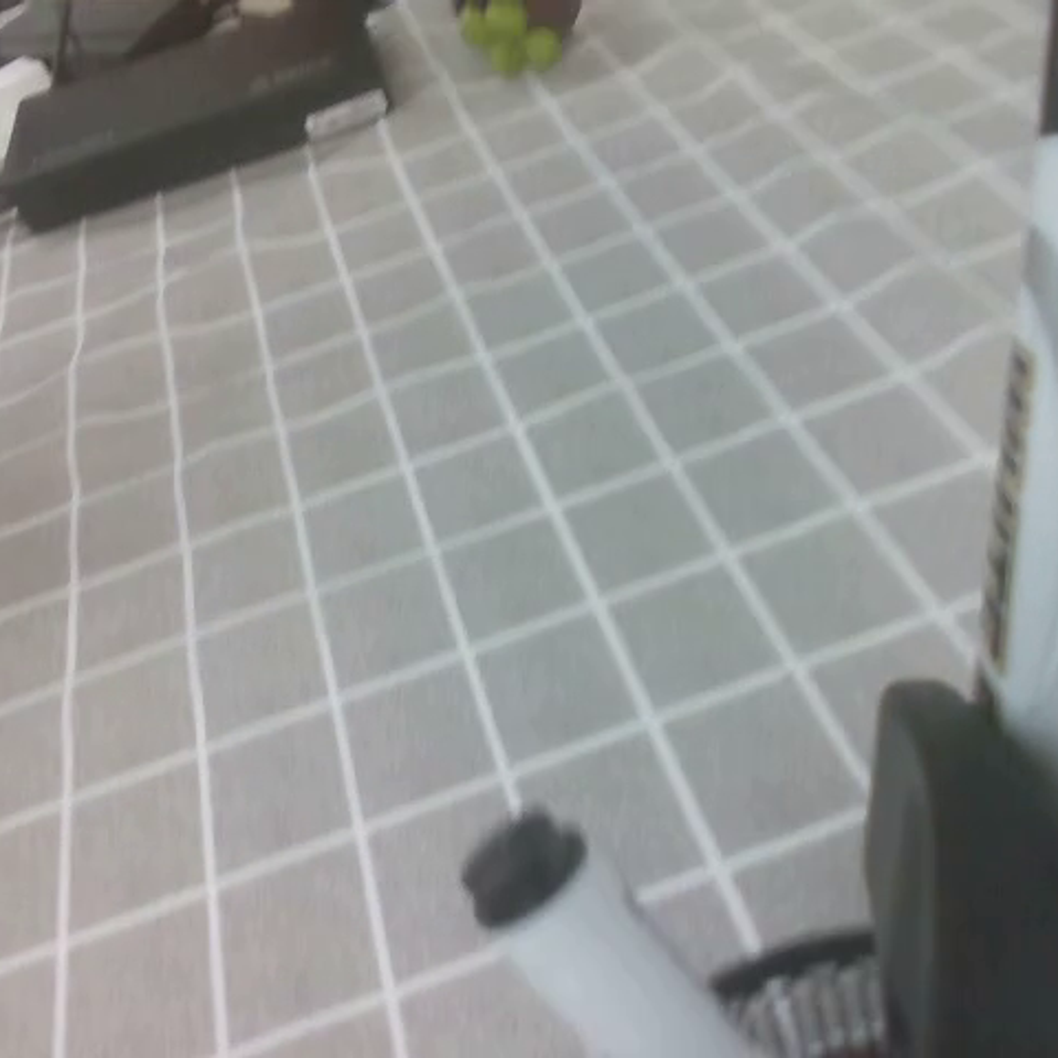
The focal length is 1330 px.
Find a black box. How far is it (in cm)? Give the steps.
Position in the image: (190, 102)
Edges: (8, 173), (376, 45)
Apparent span = sqrt((376 - 8)^2 + (173 - 45)^2) = 390 px
Actual span: about 19.5 cm
Distance = focal length * actual span / apparent span = 1330 * 19.5 / 390 = 66.5 cm
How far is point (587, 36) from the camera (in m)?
0.71
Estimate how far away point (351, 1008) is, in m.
0.31
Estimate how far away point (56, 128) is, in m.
0.70
